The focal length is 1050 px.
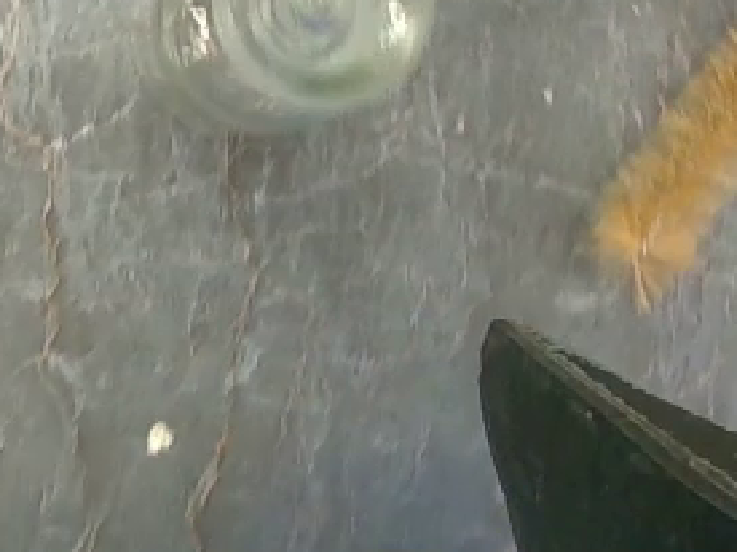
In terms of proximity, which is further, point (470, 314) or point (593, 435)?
point (470, 314)

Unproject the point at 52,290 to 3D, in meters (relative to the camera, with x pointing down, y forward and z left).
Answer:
(0.004, 0.251, 0.078)

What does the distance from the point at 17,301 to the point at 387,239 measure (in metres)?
0.096

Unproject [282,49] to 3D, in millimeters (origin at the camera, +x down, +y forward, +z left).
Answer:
(-39, 178, 15)

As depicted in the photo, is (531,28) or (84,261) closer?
(84,261)

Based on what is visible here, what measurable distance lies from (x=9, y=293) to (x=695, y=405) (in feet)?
0.628

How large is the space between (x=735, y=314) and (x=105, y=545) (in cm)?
18.4

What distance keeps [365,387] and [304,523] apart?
0.129ft

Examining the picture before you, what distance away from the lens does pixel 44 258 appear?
24.9 cm

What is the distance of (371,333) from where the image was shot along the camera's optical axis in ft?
0.916

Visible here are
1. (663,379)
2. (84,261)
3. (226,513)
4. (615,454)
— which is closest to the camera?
(615,454)

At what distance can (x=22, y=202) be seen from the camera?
0.246 meters

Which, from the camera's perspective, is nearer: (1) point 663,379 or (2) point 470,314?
(2) point 470,314

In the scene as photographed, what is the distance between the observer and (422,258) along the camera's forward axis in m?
0.281

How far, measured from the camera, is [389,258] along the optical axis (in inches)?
10.95

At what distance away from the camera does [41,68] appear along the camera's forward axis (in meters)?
0.243

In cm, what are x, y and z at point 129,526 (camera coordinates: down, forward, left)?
(6.4, 26.5, 6.1)

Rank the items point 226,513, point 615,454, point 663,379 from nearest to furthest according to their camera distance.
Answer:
point 615,454 → point 226,513 → point 663,379

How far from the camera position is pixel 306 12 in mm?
178

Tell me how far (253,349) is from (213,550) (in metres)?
0.053

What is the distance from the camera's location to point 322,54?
0.588 feet

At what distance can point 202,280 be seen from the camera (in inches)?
10.34

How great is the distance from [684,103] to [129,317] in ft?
0.504
